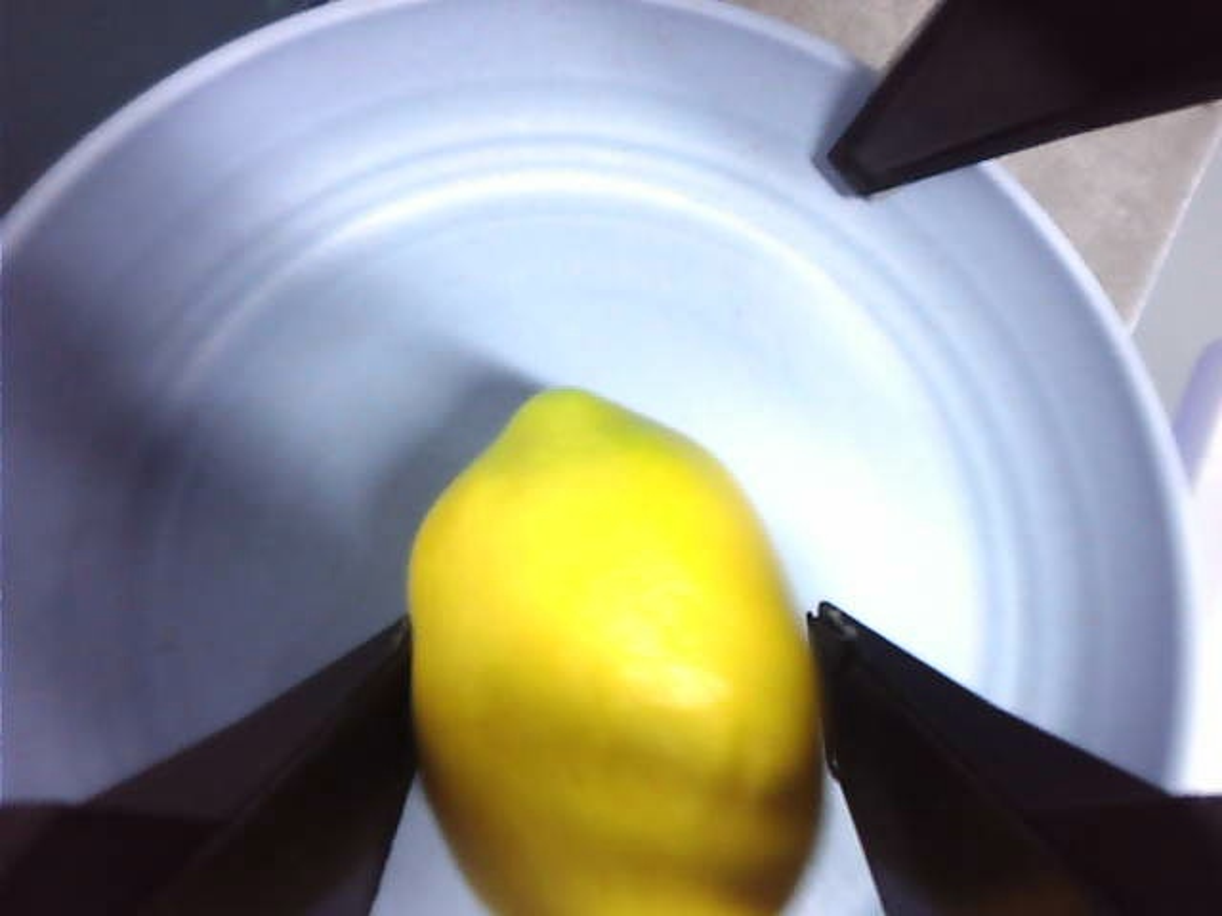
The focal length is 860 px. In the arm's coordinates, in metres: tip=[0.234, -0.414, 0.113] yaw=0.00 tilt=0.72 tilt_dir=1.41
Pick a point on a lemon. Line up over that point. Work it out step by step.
Lemon: at (611, 659)
Where the gripper would land: (625, 634)
Error right in the picture ≈ -0.006 m
Error up in the picture ≈ -0.008 m
Picture right, in the arm's axes = (cos(yaw), sin(yaw)) = (cos(0.00), sin(0.00)) = (1.000, 0.000)
Picture up, in the arm's axes = (-sin(yaw), cos(yaw)) = (0.000, 1.000)
Move = error right × picture right + error up × picture up = -0.006 × (1.000, 0.000) + (-0.008) × (0.000, 1.000) = (-0.006, -0.008) m
Goal = tip + move = (0.234, -0.414) + (-0.006, -0.008) = (0.228, -0.422) m
Distance to move = √((-0.006)² + (-0.008)²) = 0.010 m
Lined up already (within 0.02 m)? 0.010 < 0.02, so yes
